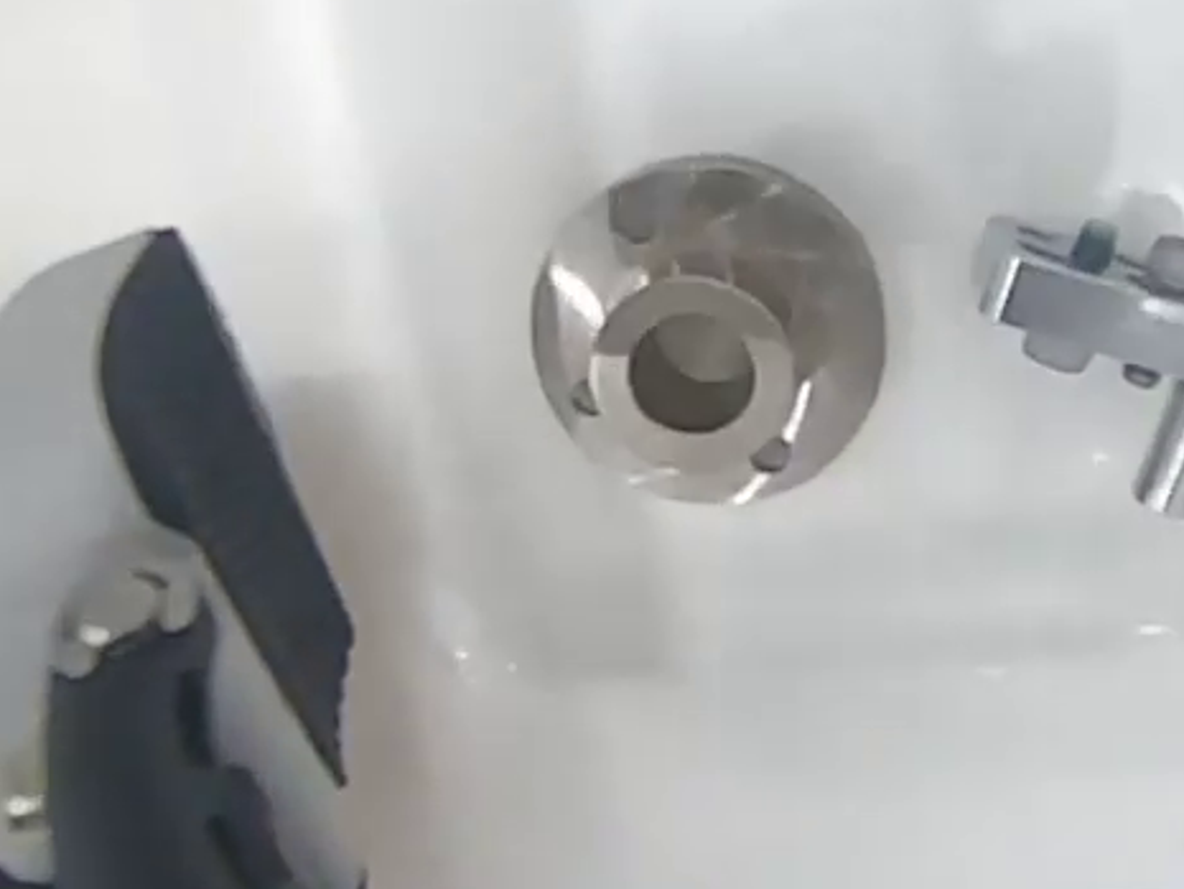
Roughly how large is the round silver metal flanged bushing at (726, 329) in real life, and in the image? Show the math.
True size: about 5.1 cm
Edges: (533, 329), (884, 329)
Apparent size = 884 - 533 = 351 px
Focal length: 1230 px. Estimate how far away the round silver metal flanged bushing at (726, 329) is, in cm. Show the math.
Depth = focal length * true size / apparent size = 1230 * 5.1 / 351 = 17.9 cm
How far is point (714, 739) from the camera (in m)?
0.21
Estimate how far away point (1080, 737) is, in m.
0.20
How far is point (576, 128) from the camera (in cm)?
18.8
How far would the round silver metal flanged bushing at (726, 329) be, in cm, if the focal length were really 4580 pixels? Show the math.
Depth = focal length * true size / apparent size = 4580 * 5.1 / 351 = 66.5 cm
